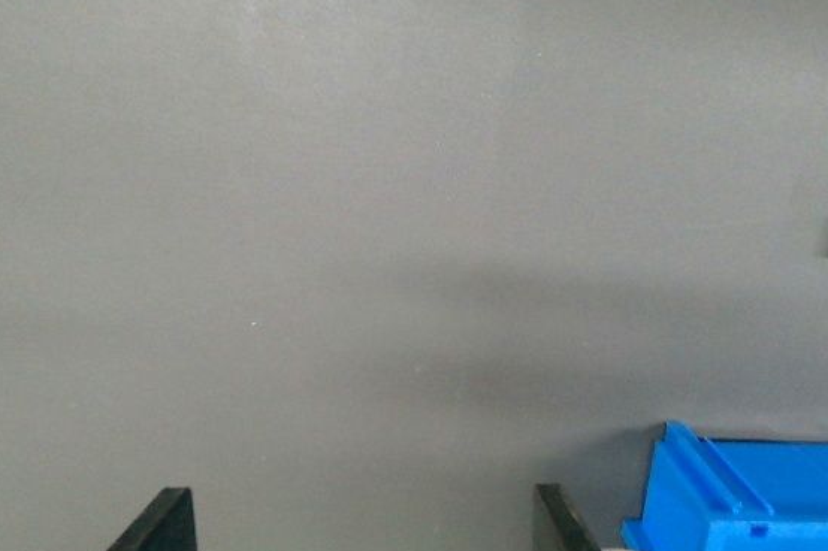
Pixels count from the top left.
If the hand keeps moving straight where it points, how far until the fingertips are level with the blue bin at (780,514)? Measure in metres. -> 0.264m.
Lateral shift needed to align the end effector with the blue bin at (780,514)? Measure in metres. -> 0.299m to the right.
